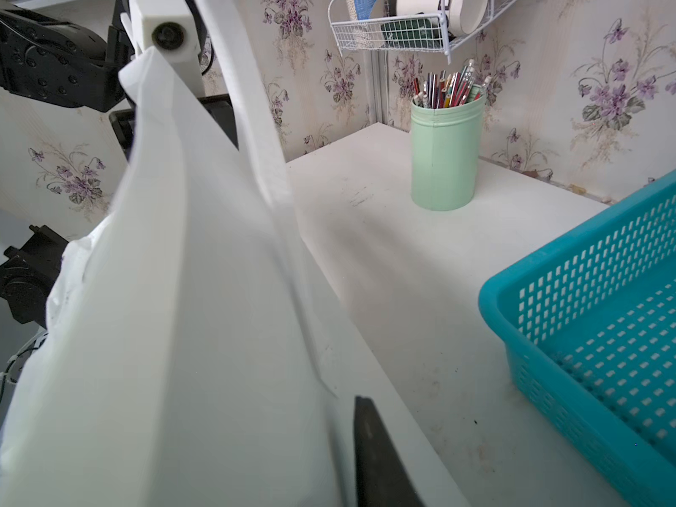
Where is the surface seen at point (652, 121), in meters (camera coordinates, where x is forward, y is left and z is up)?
(0.391, -0.421, 0.165)

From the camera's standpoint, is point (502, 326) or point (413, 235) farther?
point (413, 235)

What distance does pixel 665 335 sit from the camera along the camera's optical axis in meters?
0.29

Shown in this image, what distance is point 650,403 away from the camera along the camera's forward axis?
0.816 ft

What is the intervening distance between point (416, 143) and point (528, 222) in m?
0.20

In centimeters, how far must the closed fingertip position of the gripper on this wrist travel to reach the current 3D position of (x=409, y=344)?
24.9

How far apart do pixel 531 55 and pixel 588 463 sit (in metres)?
0.54

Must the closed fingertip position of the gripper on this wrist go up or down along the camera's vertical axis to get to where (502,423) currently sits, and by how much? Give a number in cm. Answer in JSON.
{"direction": "down", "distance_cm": 9.1}

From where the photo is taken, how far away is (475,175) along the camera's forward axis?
18.46 inches

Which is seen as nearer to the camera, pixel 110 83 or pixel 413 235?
pixel 110 83

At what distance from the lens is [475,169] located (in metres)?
0.46

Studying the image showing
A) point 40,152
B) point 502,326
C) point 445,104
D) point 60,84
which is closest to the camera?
point 502,326

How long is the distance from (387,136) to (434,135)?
351 mm

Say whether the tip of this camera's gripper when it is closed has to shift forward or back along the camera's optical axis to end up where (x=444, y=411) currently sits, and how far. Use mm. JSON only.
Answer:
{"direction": "forward", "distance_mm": 176}

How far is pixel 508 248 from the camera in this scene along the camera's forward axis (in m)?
0.40

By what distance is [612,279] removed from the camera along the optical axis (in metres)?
0.30

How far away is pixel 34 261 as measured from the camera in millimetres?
337

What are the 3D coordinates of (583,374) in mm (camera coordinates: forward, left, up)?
(273, -229, -106)

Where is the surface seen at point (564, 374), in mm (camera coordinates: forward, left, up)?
(181, -141, -70)

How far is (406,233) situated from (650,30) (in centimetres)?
37.4

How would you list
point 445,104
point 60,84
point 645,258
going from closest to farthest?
1. point 60,84
2. point 645,258
3. point 445,104

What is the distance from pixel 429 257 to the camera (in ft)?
1.36

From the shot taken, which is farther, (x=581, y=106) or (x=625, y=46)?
(x=581, y=106)

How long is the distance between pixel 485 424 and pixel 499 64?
1.846 ft

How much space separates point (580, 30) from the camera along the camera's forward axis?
0.42 m

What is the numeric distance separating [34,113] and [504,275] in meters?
0.80

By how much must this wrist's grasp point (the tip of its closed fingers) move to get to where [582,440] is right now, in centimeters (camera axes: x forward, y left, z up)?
(12.0, -18.3, -7.9)
